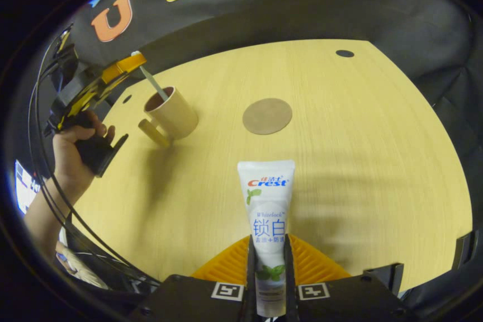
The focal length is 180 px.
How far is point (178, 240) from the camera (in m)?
0.255
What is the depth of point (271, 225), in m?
0.133
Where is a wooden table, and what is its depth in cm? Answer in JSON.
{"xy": [361, 135], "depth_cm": 27.4}
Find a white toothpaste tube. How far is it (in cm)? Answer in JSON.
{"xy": [268, 203], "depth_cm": 13.6}
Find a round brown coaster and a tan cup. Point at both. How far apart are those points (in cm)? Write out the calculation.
Round brown coaster: at (266, 117), depth ≈ 32.7 cm
Tan cup: at (173, 113), depth ≈ 29.7 cm
Difference in the image plane ≈ 17.5 cm
Depth difference = 32.7 − 29.7 = 3.0 cm
Straight-line distance = √(difference in the image plane² + depth difference²) = √(17.5² + 3.0²) = 17.8 cm
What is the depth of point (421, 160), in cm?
23.2
